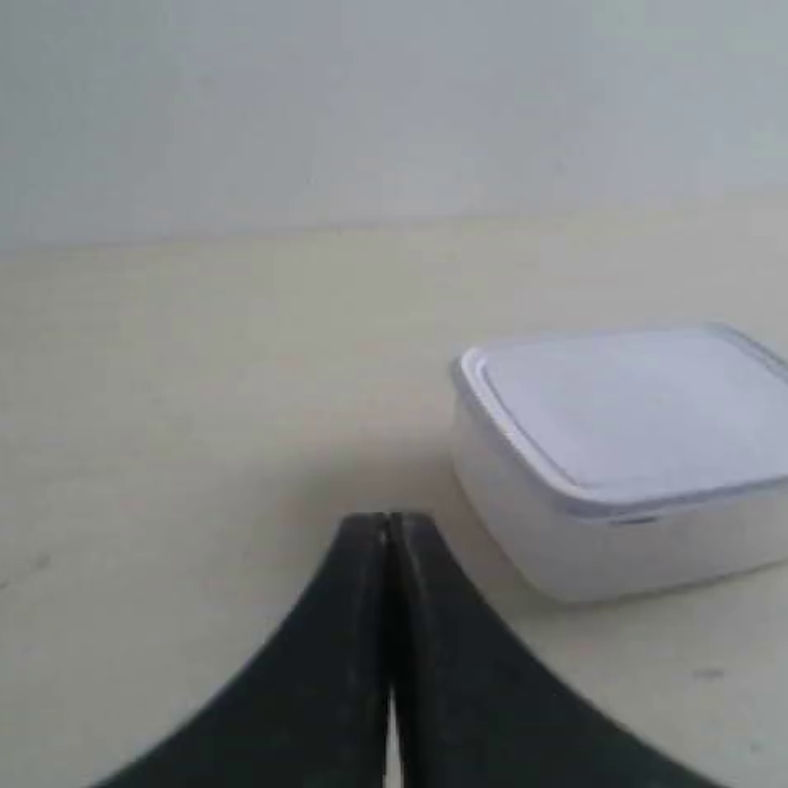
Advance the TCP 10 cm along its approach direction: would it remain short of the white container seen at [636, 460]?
Yep

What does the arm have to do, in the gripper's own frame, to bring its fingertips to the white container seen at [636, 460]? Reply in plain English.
Using the gripper's own axes, the move from the fingertips to the white container seen at [636, 460] is 11.0 cm right, 9.5 cm down and 21.5 cm forward.

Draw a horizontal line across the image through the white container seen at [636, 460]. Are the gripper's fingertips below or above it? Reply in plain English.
In the image, the gripper's fingertips are below the white container seen at [636, 460].

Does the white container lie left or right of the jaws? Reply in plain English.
The lateral correction needed for the white container is to the right.

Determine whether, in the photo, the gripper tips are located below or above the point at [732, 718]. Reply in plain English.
In the photo, the gripper tips are above the point at [732, 718].

